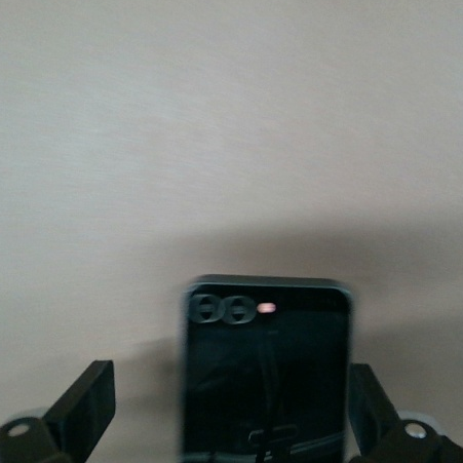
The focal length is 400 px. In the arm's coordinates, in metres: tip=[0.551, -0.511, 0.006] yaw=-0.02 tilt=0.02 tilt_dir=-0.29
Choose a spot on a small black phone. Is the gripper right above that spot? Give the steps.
Small black phone: at (268, 371)
Spot straight below the gripper: (232, 371)
Offset right in the image ≈ 0.015 m
Offset up in the image ≈ 0.000 m
Image right, in the arm's axes = (cos(yaw), sin(yaw)) = (cos(-0.02), sin(-0.02)) = (1.000, -0.020)
Image up, in the arm's axes = (-sin(yaw), cos(yaw)) = (0.020, 1.000)
Move = offset right × image right + offset up × image up = 0.015 × (1.000, -0.020) + 0.000 × (0.020, 1.000) = (0.015, 0.000) m
Target = tip + move = (0.551, -0.511) + (0.015, 0.000) = (0.566, -0.511) m
Distance to move = √(0.015² + 0.000²) = 0.015 m
Lined up (within 0.02 m)? 0.015 < 0.02, so yes
